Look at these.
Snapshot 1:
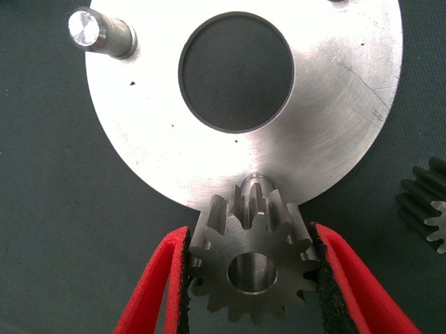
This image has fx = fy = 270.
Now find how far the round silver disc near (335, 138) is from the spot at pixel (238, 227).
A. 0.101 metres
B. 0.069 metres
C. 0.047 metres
B. 0.069 metres
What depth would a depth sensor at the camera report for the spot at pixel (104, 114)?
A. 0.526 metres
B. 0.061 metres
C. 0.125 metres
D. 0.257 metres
C. 0.125 metres
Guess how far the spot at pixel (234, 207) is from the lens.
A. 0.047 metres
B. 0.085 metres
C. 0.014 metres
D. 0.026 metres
B. 0.085 metres
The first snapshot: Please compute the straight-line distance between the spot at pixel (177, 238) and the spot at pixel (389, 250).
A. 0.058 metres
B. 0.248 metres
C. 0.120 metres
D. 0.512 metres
C. 0.120 metres
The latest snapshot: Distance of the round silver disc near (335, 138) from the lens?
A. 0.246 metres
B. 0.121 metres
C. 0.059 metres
B. 0.121 metres
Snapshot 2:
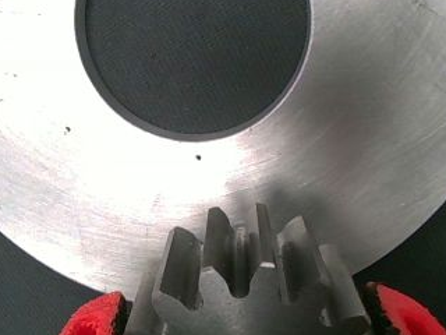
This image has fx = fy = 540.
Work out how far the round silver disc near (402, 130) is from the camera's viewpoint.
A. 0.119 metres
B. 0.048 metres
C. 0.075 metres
A. 0.119 metres
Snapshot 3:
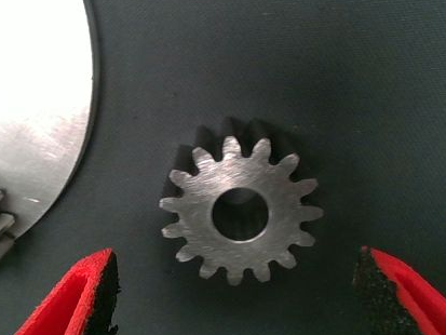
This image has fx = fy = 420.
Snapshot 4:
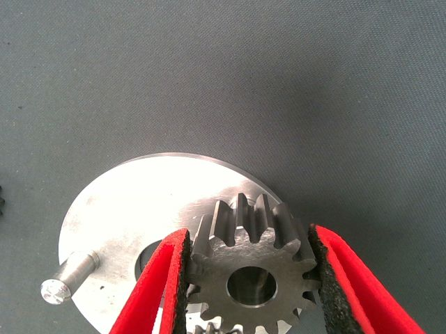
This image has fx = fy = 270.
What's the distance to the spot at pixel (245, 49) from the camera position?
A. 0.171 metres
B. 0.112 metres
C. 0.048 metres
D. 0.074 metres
B. 0.112 metres
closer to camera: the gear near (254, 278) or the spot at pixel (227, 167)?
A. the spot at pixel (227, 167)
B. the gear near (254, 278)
B. the gear near (254, 278)
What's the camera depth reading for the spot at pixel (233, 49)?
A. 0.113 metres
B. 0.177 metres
A. 0.113 metres
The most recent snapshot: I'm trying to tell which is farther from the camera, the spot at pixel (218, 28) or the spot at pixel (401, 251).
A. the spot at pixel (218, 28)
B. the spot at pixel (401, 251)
B. the spot at pixel (401, 251)
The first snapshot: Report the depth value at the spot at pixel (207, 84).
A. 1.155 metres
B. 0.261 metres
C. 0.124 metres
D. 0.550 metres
C. 0.124 metres
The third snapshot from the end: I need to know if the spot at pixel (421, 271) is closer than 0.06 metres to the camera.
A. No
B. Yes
A. No
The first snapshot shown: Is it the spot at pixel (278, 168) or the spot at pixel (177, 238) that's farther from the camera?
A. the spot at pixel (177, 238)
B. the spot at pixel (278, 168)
B. the spot at pixel (278, 168)
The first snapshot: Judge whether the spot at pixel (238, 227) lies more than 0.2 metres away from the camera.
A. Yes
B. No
B. No
